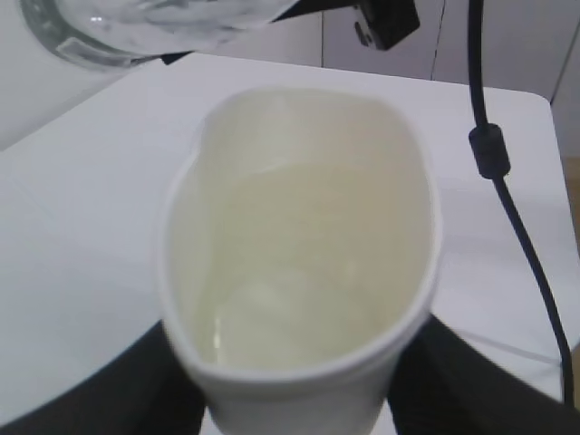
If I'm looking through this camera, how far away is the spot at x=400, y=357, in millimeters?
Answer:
99
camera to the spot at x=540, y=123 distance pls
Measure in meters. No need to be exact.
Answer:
0.52
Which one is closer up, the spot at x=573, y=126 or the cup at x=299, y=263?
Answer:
cup at x=299, y=263
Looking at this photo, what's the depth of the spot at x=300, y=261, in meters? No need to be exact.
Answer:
0.15
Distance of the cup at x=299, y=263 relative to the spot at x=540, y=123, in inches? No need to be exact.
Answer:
19
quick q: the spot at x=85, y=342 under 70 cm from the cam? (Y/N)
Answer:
Y
